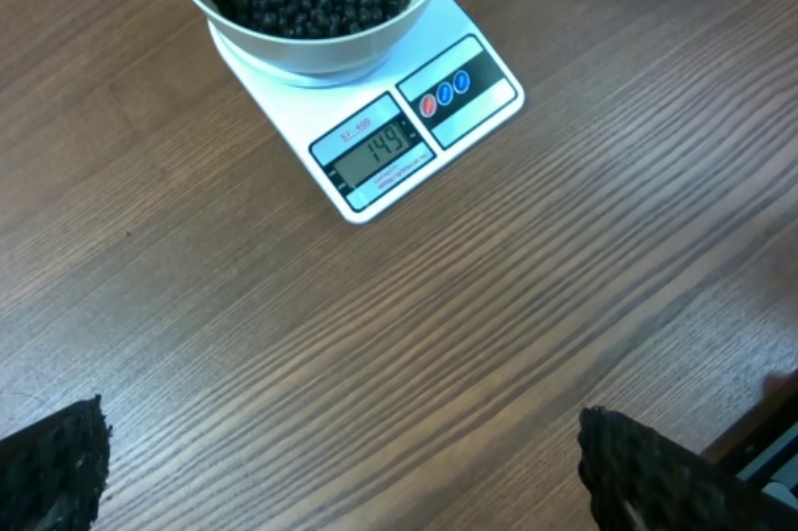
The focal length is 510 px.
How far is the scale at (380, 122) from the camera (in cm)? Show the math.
Real span ≈ 15.0 cm
Edge pixels: (281, 132), (453, 1)
Apparent span = √((453 - 281)² + (132 - 1)²) = 216 px
Depth = focal length · real span / apparent span = 510 · 15.0 / 216 = 35.4 cm
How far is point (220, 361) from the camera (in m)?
0.330
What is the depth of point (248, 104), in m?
0.359
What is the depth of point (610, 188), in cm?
35.1
